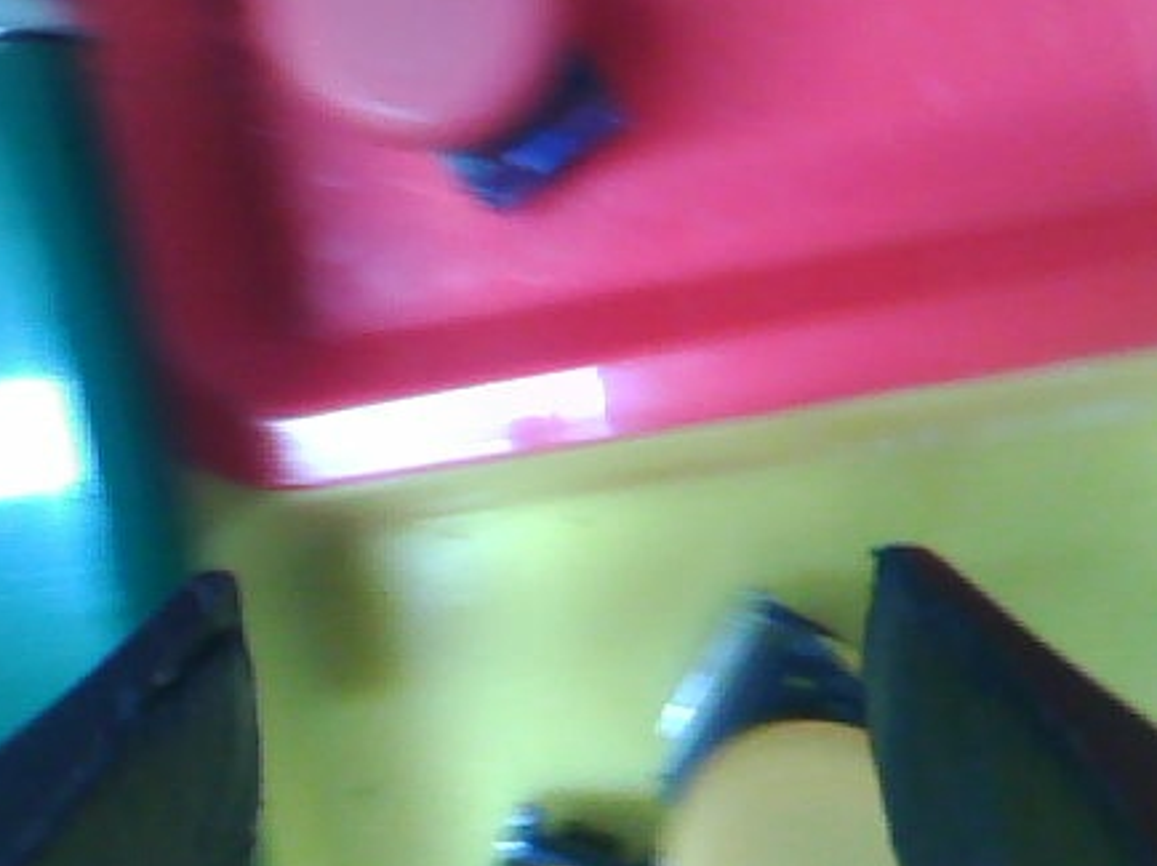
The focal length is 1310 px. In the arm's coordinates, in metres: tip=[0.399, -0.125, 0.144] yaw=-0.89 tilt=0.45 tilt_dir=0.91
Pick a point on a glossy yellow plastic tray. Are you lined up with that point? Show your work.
Glossy yellow plastic tray: at (475, 635)
Spot straight below the gripper: (646, 531)
Gap right in the picture ≈ -0.032 m
Gap up in the picture ≈ -0.019 m
Picture right, in the arm's axes = (cos(yaw), sin(yaw)) = (cos(-0.89), sin(-0.89)) = (0.629, -0.777)
Picture up, in the arm's axes = (-sin(yaw), cos(yaw)) = (0.777, 0.629)
Move = gap right × picture right + gap up × picture up = -0.032 × (0.629, -0.777) + (-0.019) × (0.777, 0.629) = (-0.035, 0.013) m
Goal = tip + move = (0.399, -0.125) + (-0.035, 0.013) = (0.364, -0.112) m
Distance to move = √((-0.035)² + 0.013²) = 0.037 m
Lined up (within 0.02 m)? 0.037 ≥ 0.02, so no
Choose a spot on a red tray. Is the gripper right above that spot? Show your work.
Red tray: at (995, 9)
Spot straight below the gripper: (646, 531)
Gap right in the picture ≈ 0.063 m
Gap up in the picture ≈ 0.091 m
Picture right, in the arm's axes = (cos(yaw), sin(yaw)) = (cos(-0.89), sin(-0.89)) = (0.629, -0.777)
Picture up, in the arm's axes = (-sin(yaw), cos(yaw)) = (0.777, 0.629)
Move = gap right × picture right + gap up × picture up = 0.063 × (0.629, -0.777) + 0.091 × (0.777, 0.629) = (0.110, 0.008) m
Goal = tip + move = (0.399, -0.125) + (0.110, 0.008) = (0.509, -0.117) m
Distance to move = √(0.110² + 0.008²) = 0.110 m
Lined up (within 0.02 m)? 0.110 ≥ 0.02, so no
